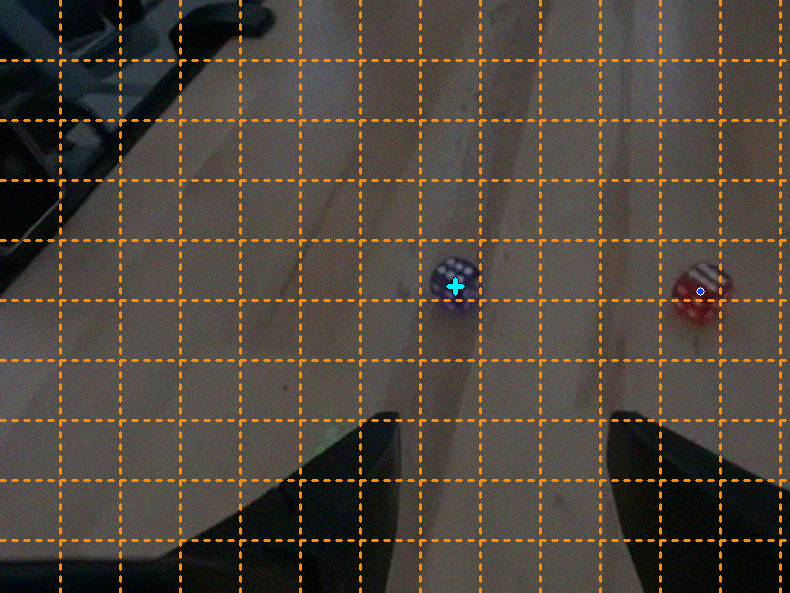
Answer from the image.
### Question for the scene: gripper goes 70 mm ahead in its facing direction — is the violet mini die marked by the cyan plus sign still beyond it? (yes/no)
yes

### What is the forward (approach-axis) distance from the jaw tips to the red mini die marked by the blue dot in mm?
about 88 mm

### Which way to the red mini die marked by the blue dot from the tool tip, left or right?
right

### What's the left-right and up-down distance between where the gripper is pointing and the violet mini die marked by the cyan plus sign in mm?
left 7 mm / up 0 mm

